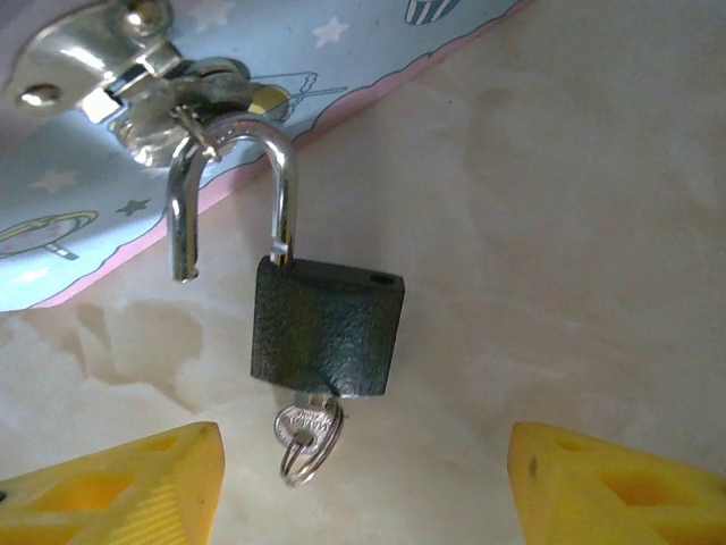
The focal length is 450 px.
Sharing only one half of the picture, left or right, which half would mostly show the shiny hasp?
left
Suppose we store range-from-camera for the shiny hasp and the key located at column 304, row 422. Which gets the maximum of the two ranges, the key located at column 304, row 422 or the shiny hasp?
the key
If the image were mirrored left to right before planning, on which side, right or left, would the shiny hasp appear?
right
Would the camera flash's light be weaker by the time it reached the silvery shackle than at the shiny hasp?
yes
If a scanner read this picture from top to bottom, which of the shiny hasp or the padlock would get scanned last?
the padlock
